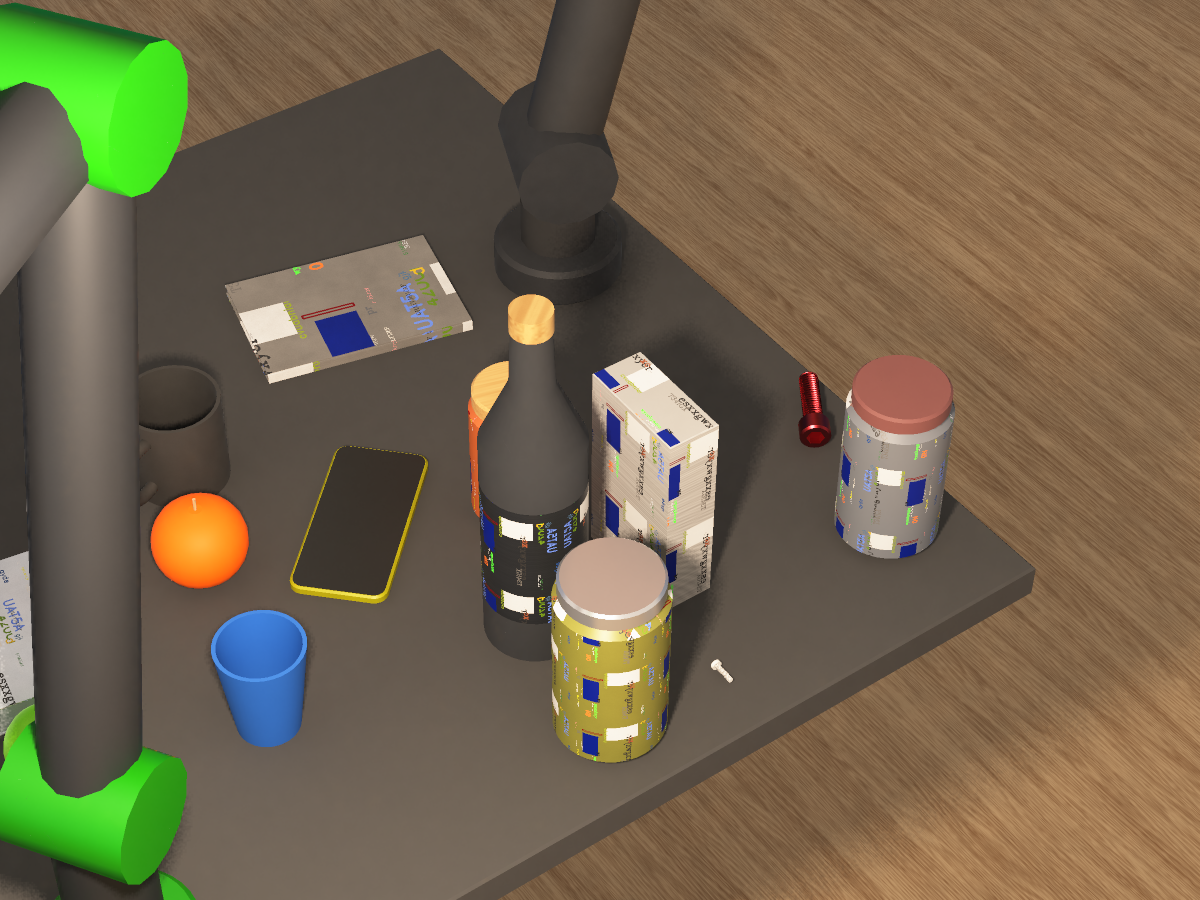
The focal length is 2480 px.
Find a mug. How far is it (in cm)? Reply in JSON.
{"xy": [183, 449], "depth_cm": 185.2}
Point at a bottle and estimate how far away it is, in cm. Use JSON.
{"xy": [529, 487], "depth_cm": 166.2}
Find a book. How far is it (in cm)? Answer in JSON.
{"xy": [347, 308], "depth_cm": 204.6}
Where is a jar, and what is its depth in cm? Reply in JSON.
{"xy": [894, 456], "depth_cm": 177.9}
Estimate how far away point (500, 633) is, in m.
1.777
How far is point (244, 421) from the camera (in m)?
1.962
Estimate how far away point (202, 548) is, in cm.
178.9
